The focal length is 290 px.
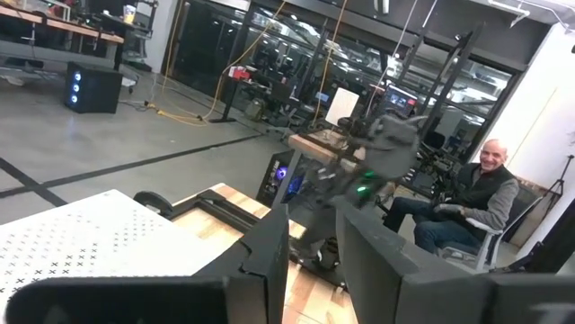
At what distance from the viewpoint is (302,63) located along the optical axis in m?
4.470

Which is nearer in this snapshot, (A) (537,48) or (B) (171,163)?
(B) (171,163)

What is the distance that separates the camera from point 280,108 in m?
4.917

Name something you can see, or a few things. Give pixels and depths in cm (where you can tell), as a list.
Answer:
- black computer tower (94, 86): 327.4 cm
- workbench (54, 22): 289.8 cm
- chair (486, 251)

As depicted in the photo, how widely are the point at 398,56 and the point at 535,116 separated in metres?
1.826

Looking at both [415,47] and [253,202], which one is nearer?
[253,202]

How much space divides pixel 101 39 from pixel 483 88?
493.4cm

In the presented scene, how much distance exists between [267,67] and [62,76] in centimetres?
274.8

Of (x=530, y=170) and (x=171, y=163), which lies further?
(x=530, y=170)

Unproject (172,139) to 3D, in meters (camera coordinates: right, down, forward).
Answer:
(-1.422, -0.316, 3.551)

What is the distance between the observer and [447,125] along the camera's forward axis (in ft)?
13.164

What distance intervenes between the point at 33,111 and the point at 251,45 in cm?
299.7

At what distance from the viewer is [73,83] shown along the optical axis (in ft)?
10.448

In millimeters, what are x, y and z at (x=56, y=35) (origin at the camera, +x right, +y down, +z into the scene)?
(-2579, -1429, 3186)

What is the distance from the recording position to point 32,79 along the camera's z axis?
133.65 inches

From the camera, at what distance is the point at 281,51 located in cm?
454.0

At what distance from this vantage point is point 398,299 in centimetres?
5.9

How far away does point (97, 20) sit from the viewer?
3.481 metres
